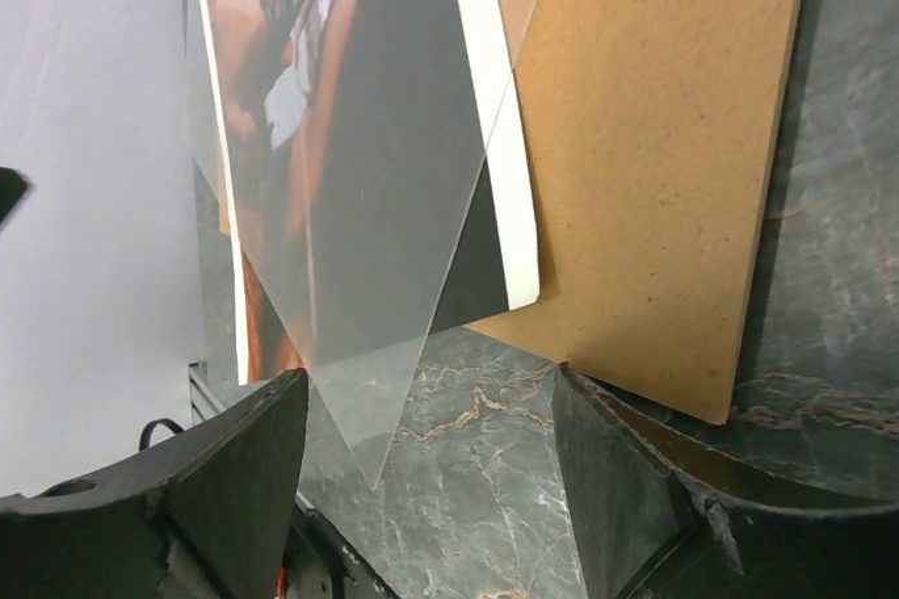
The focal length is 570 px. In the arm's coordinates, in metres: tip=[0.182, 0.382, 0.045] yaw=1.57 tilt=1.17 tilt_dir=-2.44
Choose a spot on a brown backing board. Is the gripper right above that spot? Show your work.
Brown backing board: at (652, 78)
Where the gripper would land: (530, 366)
Gap right in the picture ≈ 0.044 m
Gap up in the picture ≈ 0.071 m
Picture right, in the arm's axes = (cos(yaw), sin(yaw)) = (cos(1.57), sin(1.57)) = (0.001, 1.000)
Picture up, in the arm's axes = (-sin(yaw), cos(yaw)) = (-1.000, 0.001)
Move = gap right · picture right + gap up · picture up = 0.044 · (0.001, 1.000) + 0.071 · (-1.000, 0.001) = (-0.071, 0.044) m
New position = tip + move = (0.182, 0.382) + (-0.071, 0.044) = (0.111, 0.426) m
Distance to move = √((-0.071)² + 0.044²) = 0.084 m
Lined up (within 0.02 m)? 0.084 ≥ 0.02, so no
